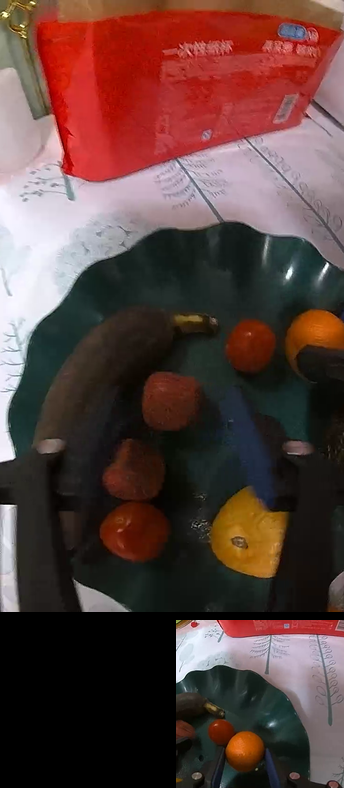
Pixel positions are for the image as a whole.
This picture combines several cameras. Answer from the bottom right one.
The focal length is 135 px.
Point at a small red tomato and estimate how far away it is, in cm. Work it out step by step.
Location: (221, 731)
Edges: (212, 741), (228, 721)
Size in pixels = √((228 - 212)² + (741 - 721)²) = 26 px
Physical size ≈ 2.7 cm
Depth = focal length · physical size / size in pixels = 135 · 2.7 / 26 = 14.0 cm
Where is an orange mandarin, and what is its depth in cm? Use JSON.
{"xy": [244, 751], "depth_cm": 10.8}
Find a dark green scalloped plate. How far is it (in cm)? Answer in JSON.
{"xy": [251, 687], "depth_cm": 15.4}
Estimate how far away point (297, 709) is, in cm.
15.3
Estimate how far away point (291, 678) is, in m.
0.167
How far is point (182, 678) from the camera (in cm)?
21.9
